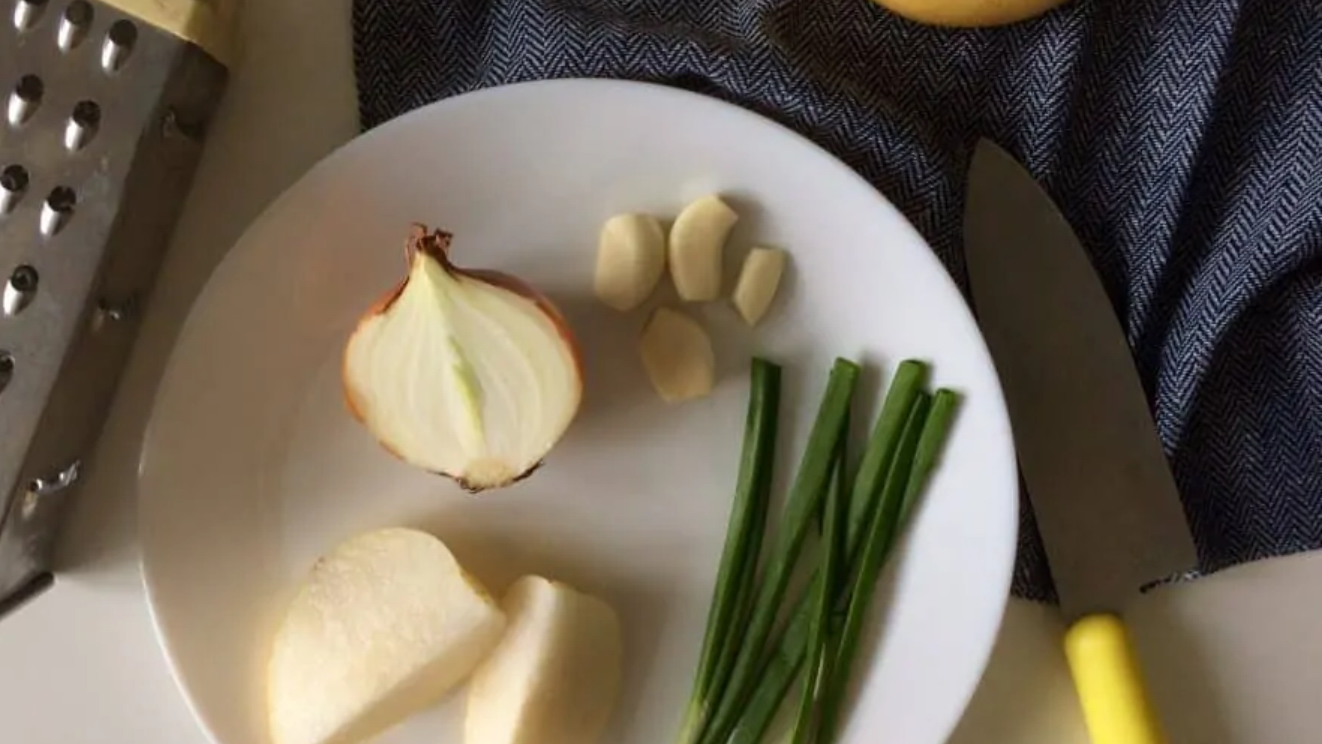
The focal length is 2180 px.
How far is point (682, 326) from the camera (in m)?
0.65
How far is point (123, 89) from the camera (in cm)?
59.9
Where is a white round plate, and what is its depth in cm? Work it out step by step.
Pixel: (582, 504)
Endpoints: (183, 339), (988, 659)
Size in the image = √((988 − 183)² + (659 − 339)²) = 866 px
Physical size ≈ 25.6 cm
Depth = focal length × physical size / size in the image = 2180 × 25.6 / 866 = 64.4 cm
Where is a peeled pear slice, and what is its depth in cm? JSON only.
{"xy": [538, 701], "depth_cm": 62.0}
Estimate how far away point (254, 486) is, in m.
0.66
